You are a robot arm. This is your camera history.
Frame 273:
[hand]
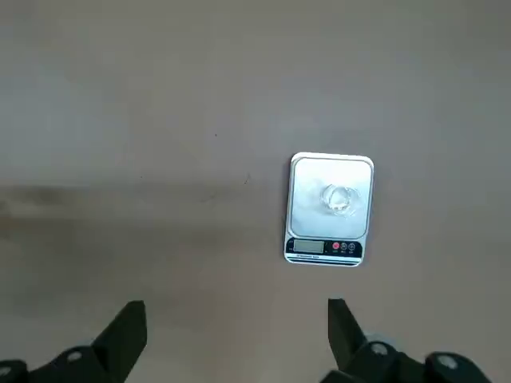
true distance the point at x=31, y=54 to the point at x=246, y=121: 40.1 cm
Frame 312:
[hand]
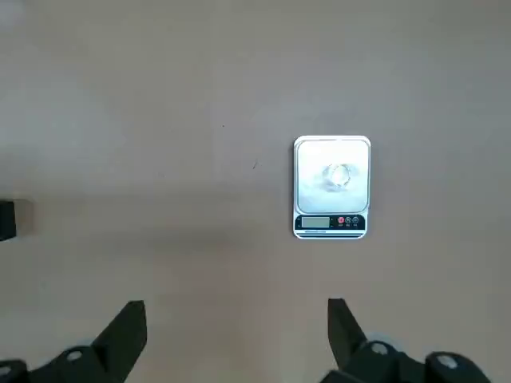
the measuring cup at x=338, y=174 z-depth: 58.7 cm
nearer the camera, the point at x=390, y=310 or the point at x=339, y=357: the point at x=339, y=357
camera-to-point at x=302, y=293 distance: 65.1 cm
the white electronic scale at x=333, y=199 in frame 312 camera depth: 59.4 cm
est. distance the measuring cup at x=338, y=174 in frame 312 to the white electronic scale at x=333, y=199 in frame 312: 4.7 cm
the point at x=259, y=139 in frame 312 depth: 61.5 cm
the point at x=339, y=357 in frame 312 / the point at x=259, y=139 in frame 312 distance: 52.6 cm
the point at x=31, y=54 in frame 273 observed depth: 54.7 cm
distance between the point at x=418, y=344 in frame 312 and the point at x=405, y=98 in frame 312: 51.8 cm
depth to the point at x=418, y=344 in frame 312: 65.9 cm
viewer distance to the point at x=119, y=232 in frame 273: 58.2 cm
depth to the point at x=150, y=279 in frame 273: 59.1 cm
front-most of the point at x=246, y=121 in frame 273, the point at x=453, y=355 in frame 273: the point at x=453, y=355 in frame 273
